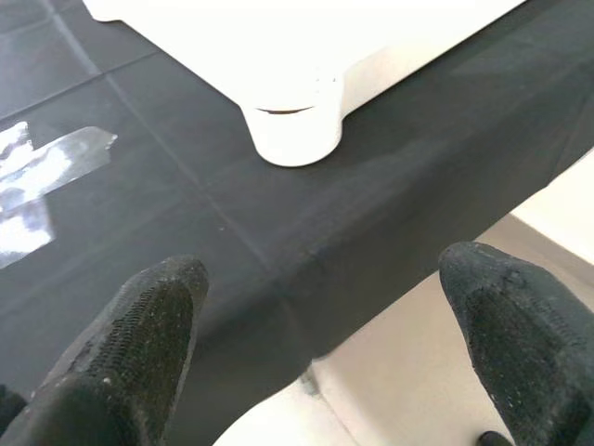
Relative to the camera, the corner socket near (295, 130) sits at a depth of 221 mm.
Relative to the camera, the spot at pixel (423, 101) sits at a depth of 261 mm.
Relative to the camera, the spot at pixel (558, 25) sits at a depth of 290 mm.
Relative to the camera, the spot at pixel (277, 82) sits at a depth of 195 mm.
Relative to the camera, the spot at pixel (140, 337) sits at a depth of 68 mm.
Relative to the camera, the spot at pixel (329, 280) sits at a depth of 221 mm.
